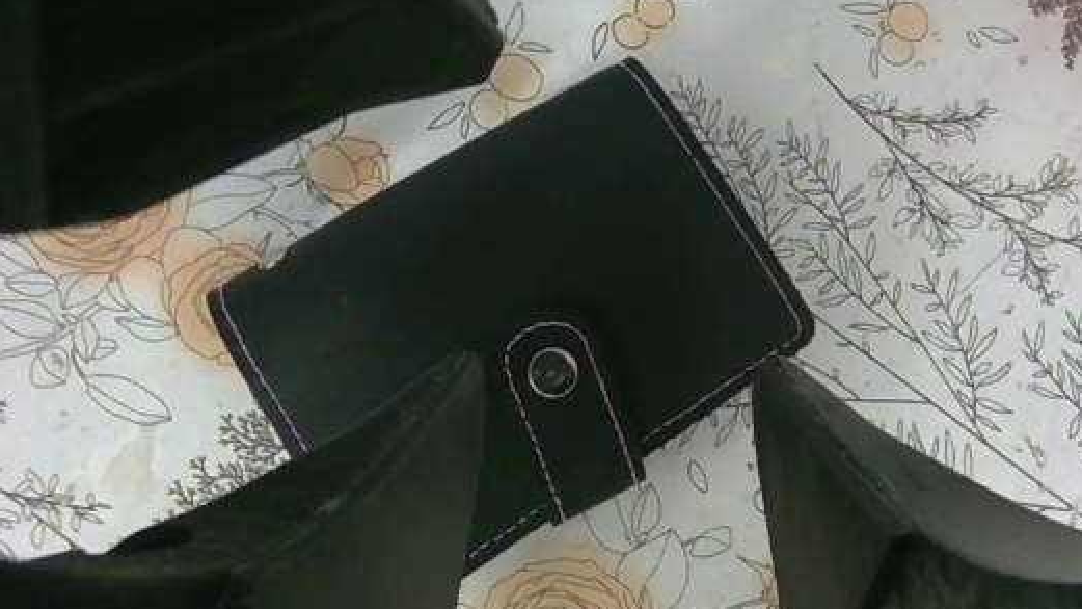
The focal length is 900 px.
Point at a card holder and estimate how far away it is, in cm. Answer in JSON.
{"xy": [565, 256], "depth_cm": 18.6}
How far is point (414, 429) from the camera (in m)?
0.106
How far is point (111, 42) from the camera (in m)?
0.106
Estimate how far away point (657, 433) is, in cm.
18.5
